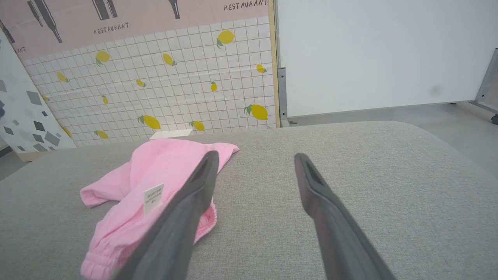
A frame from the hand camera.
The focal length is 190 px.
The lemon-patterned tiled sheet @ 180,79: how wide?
18.8 inches.

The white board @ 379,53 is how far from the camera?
38.1 inches.

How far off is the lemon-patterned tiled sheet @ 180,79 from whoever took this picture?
35.9 inches.

